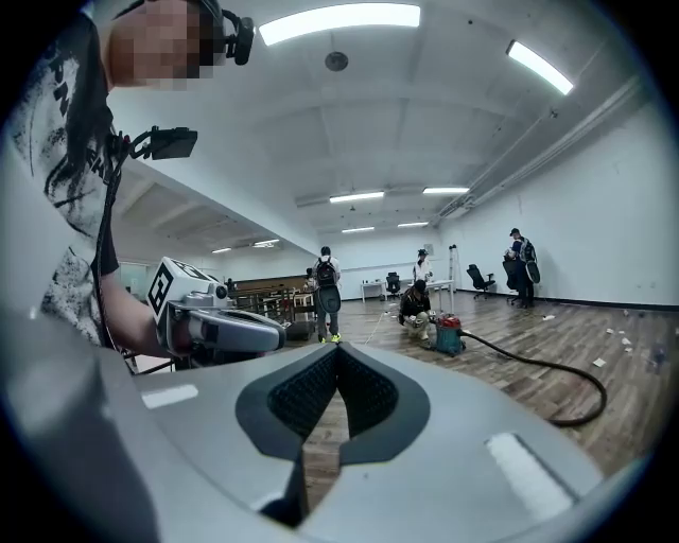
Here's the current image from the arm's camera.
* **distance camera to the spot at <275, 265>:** 233.4 in
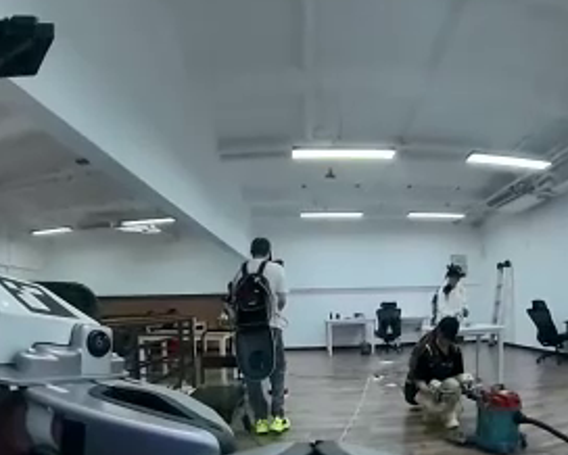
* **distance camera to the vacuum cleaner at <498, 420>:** 60.0 in
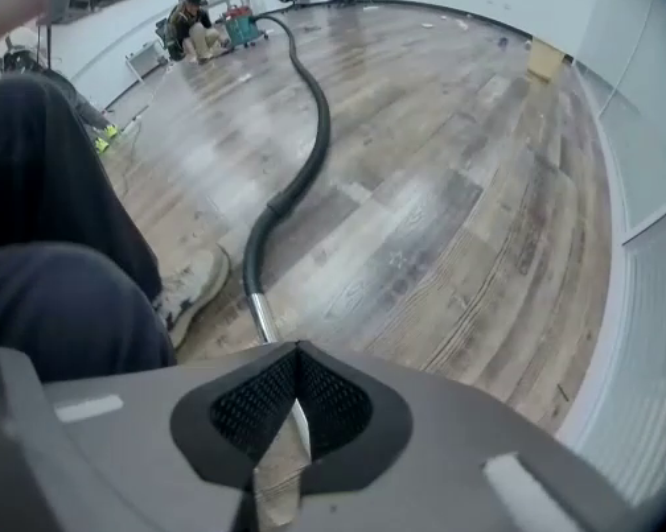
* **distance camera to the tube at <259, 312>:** 14.2 in
